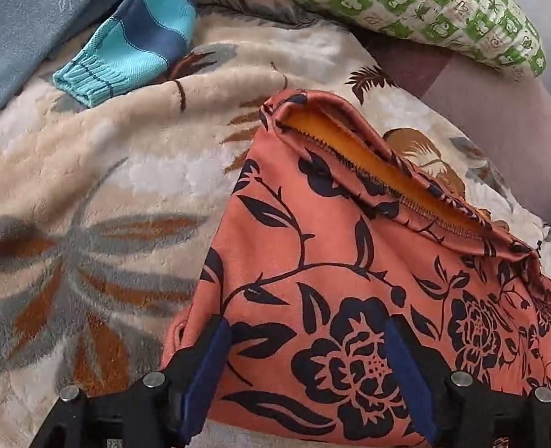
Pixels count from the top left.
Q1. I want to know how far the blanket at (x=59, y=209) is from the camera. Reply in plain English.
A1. The z-distance from the camera to the blanket at (x=59, y=209) is 13.6 centimetres.

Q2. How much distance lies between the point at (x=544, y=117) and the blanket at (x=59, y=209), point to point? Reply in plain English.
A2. Straight-line distance, the point at (x=544, y=117) to the blanket at (x=59, y=209): 68.4 centimetres.

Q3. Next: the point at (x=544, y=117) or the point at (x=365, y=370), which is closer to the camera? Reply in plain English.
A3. Measured from the camera, the closer of the point at (x=544, y=117) and the point at (x=365, y=370) is the point at (x=365, y=370).

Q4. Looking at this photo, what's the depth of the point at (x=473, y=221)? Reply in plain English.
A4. Relative to the camera, the point at (x=473, y=221) sits at a depth of 18.7 centimetres.

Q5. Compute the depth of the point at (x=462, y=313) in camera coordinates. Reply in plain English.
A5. In this image, the depth of the point at (x=462, y=313) is roughly 16.9 centimetres.

